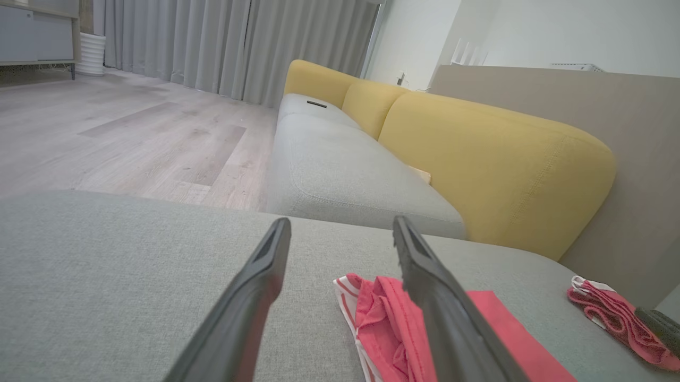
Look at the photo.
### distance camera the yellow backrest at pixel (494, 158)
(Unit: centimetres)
79 cm

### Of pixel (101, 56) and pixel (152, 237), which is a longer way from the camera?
pixel (101, 56)

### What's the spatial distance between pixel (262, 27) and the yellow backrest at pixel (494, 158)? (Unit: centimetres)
331 cm

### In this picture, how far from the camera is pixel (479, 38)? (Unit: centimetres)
170 cm

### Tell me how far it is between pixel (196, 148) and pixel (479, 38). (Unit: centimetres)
196 cm

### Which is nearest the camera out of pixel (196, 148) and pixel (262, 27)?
pixel (196, 148)

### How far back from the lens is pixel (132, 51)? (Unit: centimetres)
290 cm

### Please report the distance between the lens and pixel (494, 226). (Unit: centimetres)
75 cm

